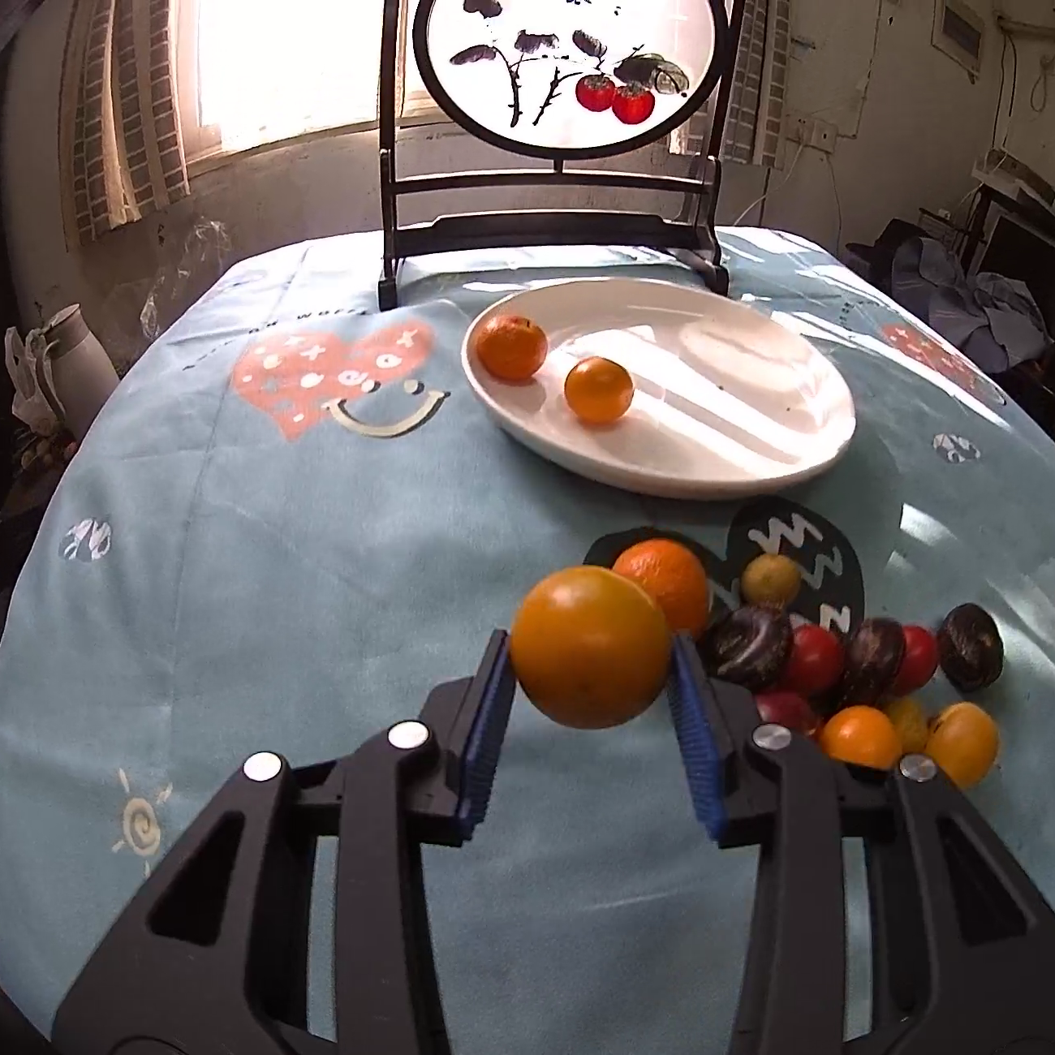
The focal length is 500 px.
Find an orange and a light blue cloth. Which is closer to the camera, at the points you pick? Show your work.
Orange: at (590, 639), depth: about 10.1 cm
Light blue cloth: at (238, 580), depth: about 19.0 cm
Comparison: 10.1 < 19.0
Closer to the camera: orange
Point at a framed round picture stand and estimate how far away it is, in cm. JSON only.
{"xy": [626, 96], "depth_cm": 36.1}
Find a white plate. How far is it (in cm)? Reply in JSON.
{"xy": [739, 408], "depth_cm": 31.4}
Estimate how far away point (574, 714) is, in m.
0.10
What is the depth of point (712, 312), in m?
0.39
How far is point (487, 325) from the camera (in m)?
0.29
